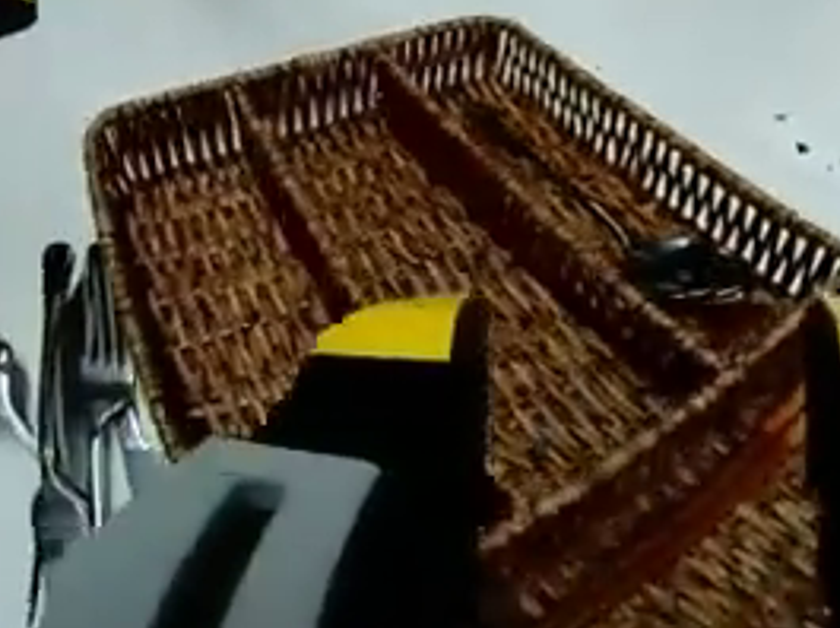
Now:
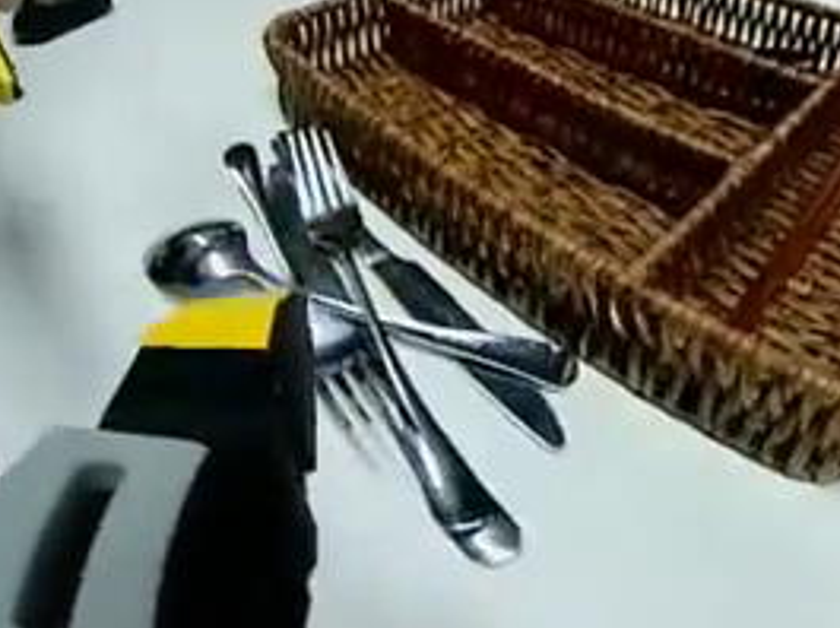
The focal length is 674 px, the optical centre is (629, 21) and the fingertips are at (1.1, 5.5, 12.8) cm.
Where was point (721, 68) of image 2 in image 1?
[612, 285]
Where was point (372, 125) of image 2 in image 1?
[144, 276]
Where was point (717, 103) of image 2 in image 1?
[601, 329]
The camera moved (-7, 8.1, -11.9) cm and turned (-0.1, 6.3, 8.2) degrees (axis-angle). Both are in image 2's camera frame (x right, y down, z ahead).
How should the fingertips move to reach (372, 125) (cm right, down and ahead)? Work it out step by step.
Match in image 1: (144, 276)
Lens distortion: too large to triangulate
Depth ≈ 26.8 cm
Right of the camera ≈ -10.9 cm
Down from the camera ≈ 4.4 cm
From the fingertips = (right, down, depth) - fingertips = (-10.9, 4.4, 26.8) - (1.1, 5.5, 12.8) = (-12.0, -1.1, 14.0) cm
Between the fingers? no
